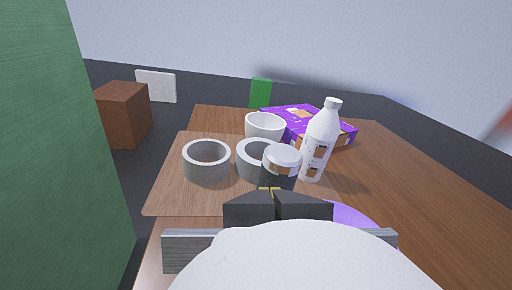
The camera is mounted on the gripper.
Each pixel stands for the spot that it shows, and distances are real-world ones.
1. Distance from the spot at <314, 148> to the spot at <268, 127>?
21 cm
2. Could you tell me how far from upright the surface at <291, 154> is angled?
90°
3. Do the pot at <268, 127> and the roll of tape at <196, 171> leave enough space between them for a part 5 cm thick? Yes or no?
yes
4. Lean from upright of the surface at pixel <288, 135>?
0°
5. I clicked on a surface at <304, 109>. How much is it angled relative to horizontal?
0°
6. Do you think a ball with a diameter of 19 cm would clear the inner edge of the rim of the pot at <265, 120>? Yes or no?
no
